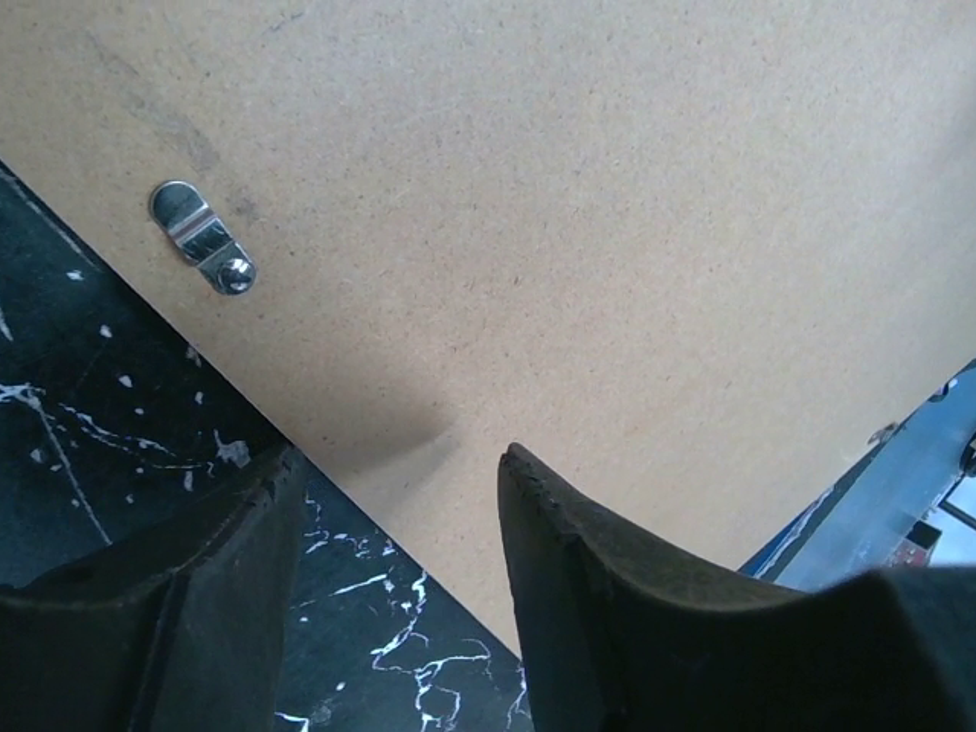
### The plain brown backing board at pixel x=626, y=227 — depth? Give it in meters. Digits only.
0.166

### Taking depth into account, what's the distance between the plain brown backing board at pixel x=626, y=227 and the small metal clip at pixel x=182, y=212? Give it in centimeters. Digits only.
10.9

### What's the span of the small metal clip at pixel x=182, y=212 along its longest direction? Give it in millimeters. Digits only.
24

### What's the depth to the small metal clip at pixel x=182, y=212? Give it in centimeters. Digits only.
10.8

